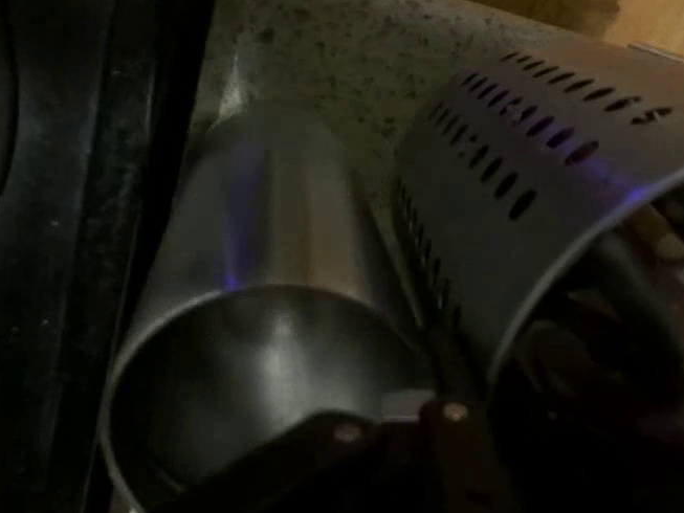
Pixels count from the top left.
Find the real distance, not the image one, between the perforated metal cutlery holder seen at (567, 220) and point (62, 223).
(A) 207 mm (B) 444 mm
A

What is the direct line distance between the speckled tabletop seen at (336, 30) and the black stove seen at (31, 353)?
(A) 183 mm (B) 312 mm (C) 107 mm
A

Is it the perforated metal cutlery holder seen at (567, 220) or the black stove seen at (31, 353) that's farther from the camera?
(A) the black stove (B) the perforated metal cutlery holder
A

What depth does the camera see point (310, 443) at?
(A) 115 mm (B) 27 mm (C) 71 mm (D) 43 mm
A

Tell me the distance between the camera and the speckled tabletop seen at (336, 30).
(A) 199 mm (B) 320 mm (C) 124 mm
B

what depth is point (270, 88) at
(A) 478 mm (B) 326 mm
B

